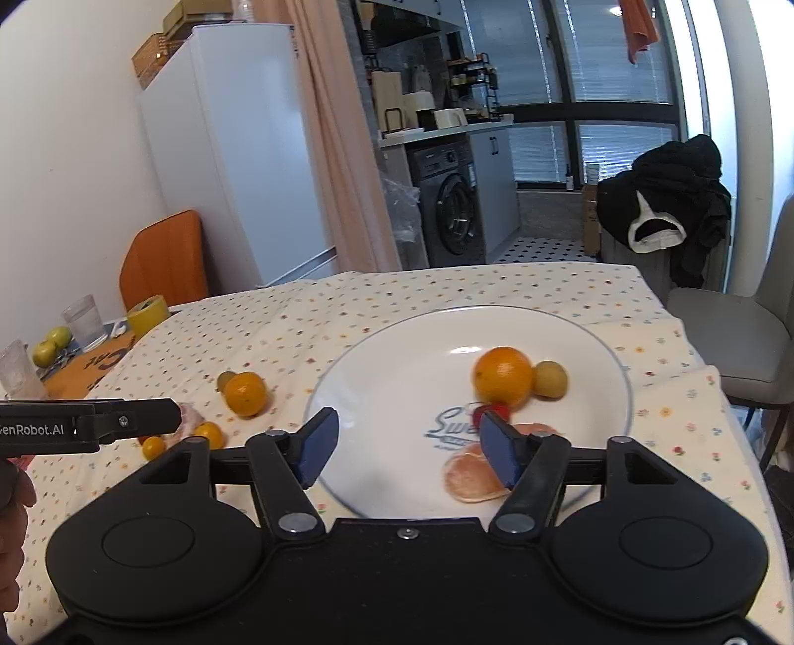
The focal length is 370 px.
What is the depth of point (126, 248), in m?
1.09
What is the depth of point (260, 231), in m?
1.02
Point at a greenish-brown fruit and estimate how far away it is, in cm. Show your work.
Pixel: (550, 378)
Edge pixels: (550, 360), (550, 400)
Span in pixels = 400 - 360 = 40 px
Actual span ≈ 2.7 cm
Depth = focal length × actual span / span in pixels = 370 × 2.7 / 40 = 25.0 cm
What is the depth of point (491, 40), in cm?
212.5
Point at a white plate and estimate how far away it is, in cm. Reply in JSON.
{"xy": [397, 357], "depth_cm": 29.8}
